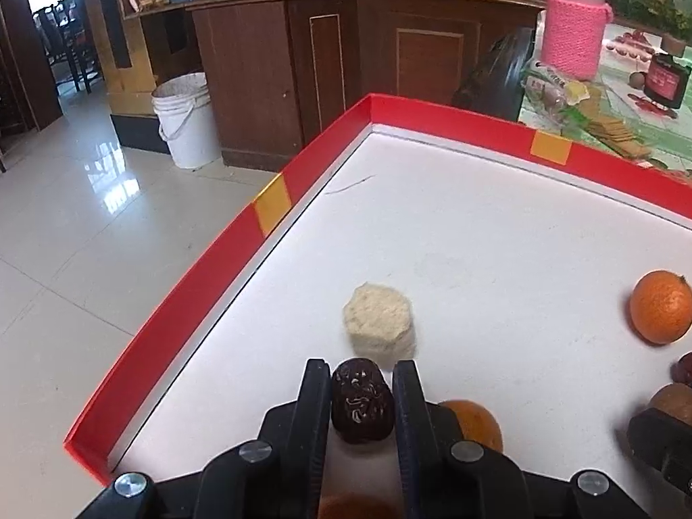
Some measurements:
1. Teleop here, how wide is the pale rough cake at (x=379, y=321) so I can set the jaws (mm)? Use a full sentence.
The pale rough cake at (x=379, y=321) is roughly 23mm across.
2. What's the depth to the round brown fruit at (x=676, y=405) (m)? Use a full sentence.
In this image, the depth of the round brown fruit at (x=676, y=405) is roughly 0.109m.
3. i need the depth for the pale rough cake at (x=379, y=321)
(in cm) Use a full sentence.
The range from the camera to the pale rough cake at (x=379, y=321) is 13.6cm.
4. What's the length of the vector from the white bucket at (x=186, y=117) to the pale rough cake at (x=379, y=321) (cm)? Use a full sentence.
Measured point to point, the white bucket at (x=186, y=117) and the pale rough cake at (x=379, y=321) are 173.5cm apart.
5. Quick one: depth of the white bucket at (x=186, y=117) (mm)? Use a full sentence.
The distance between the lens and the white bucket at (x=186, y=117) is 1571mm.
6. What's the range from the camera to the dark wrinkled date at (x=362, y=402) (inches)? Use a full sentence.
The range from the camera to the dark wrinkled date at (x=362, y=402) is 4.4in.
